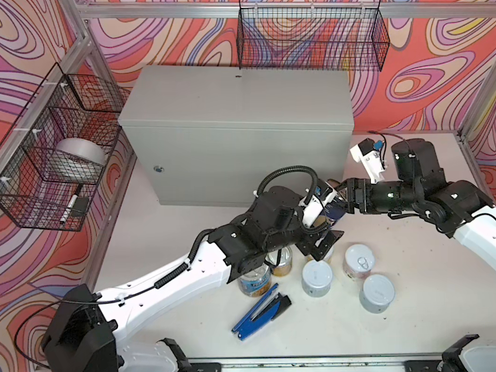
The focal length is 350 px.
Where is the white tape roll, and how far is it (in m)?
(73, 157), 0.698 m
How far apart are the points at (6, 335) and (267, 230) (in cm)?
58.1
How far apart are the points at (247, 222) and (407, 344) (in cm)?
51.2
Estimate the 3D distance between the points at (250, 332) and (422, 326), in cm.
41.0
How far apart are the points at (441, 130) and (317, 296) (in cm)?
81.6
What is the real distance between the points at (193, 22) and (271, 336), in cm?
85.5
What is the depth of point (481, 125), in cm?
121.0
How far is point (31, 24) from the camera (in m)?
0.775
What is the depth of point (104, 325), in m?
0.409
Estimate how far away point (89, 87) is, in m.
0.964
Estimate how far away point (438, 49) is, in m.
1.055
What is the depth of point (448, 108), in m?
1.227
